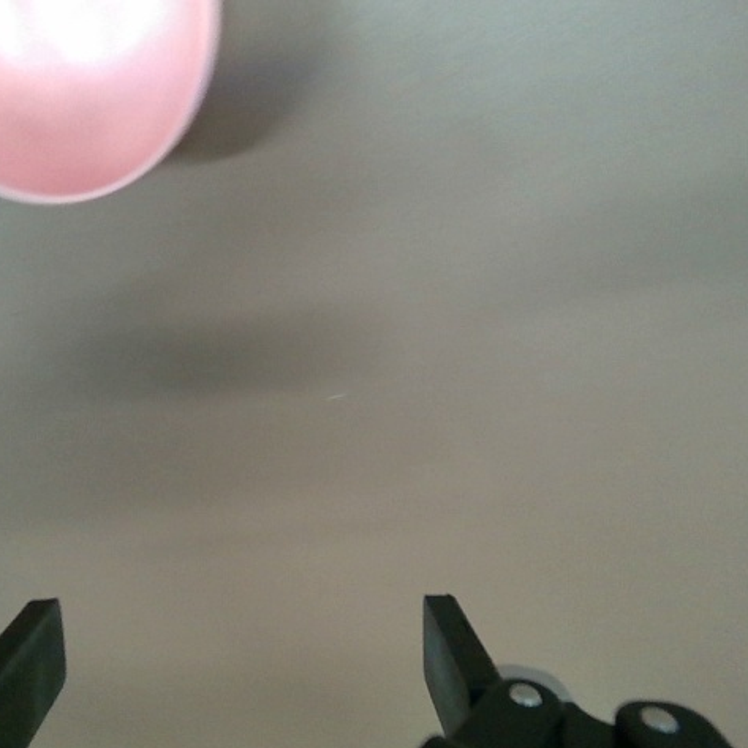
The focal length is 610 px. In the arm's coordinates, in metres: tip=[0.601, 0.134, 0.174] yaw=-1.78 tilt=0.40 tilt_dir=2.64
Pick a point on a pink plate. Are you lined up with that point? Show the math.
Pink plate: pixel (46, 102)
Going straight down, the gripper lands at: (302, 333)
Gap right in the picture ≈ -0.111 m
Gap up in the picture ≈ 0.112 m
Picture right, in the arm's axes = (cos(yaw), sin(yaw)) = (cos(-1.78), sin(-1.78)) = (-0.208, -0.978)
Picture up, in the arm's axes = (-sin(yaw), cos(yaw)) = (0.978, -0.208)
Move = gap right · picture right + gap up · picture up = -0.111 · (-0.208, -0.978) + 0.112 · (0.978, -0.208) = (0.133, 0.085) m
Target = tip + move = (0.601, 0.134) + (0.133, 0.085) = (0.734, 0.219) m
Distance to move = √(0.133² + 0.085²) = 0.158 m
Lined up (within 0.02 m)? 0.158 ≥ 0.02, so no
